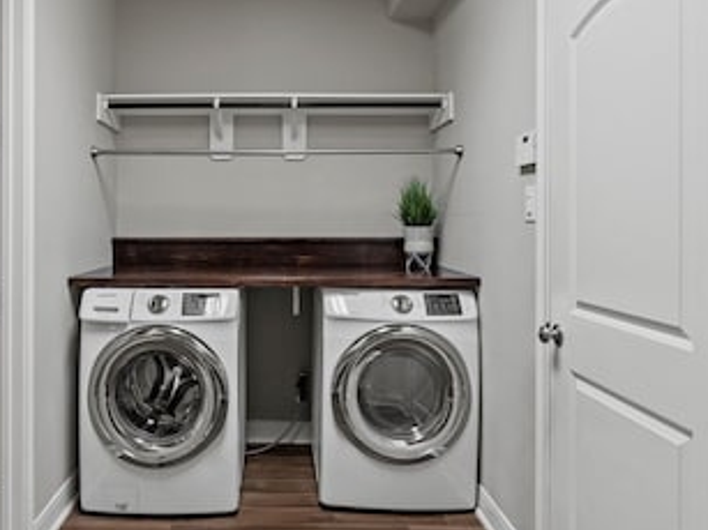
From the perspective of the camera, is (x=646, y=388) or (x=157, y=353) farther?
(x=157, y=353)

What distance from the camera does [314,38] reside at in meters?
3.59

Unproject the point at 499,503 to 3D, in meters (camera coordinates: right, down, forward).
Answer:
(0.50, 0.84, 2.60)

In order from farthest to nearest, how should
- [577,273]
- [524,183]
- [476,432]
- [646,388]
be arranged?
1. [476,432]
2. [524,183]
3. [577,273]
4. [646,388]

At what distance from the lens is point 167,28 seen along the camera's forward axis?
346 centimetres

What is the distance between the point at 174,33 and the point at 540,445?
2.64 m

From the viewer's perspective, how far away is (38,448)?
2.29 metres

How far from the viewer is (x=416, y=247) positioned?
322 cm

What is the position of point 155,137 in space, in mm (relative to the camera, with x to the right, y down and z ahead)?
(-1038, -667, 3462)

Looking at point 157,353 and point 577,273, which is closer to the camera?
point 577,273

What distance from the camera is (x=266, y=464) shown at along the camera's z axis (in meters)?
3.29

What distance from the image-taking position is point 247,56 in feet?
11.6

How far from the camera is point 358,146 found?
3609 millimetres

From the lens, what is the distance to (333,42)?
11.8 feet

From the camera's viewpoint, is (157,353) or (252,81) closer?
(157,353)

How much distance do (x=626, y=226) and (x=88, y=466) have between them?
2066 millimetres

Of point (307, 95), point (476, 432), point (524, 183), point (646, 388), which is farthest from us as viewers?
point (307, 95)

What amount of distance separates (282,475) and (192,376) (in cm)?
77

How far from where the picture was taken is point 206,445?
2622 mm

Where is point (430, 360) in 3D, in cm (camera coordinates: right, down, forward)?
(28, 37, 281)

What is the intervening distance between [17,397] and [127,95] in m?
1.69

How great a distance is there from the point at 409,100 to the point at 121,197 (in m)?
1.54

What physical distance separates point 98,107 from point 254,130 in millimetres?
821
